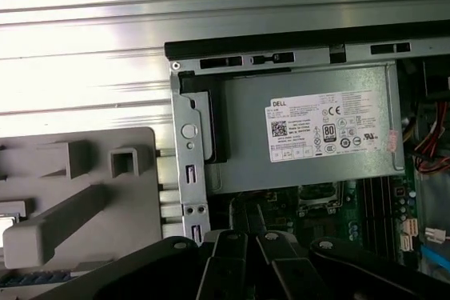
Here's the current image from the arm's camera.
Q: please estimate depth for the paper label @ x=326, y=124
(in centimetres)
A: about 21.5cm
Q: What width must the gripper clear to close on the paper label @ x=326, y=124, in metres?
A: about 0.041m
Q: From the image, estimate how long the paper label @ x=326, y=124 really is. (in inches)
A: about 3.0in
